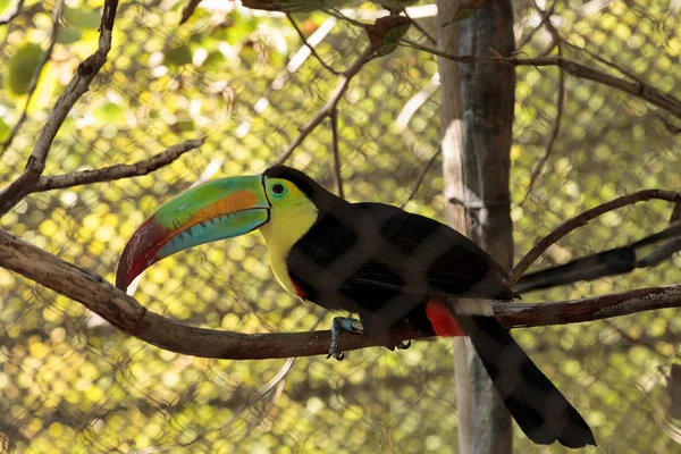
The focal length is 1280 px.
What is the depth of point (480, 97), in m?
1.148
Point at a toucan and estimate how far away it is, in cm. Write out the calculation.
Location: (364, 275)
Opposite edges: (184, 193), (593, 435)
Apparent size = √((593 − 184)² + (435 − 193)²) = 475 px
True size ≈ 40.0 cm
Distance from the camera = focal length × true size / apparent size = 1280 × 40.0 / 475 = 107.8 cm
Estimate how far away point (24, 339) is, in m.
1.306
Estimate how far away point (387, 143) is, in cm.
146.1
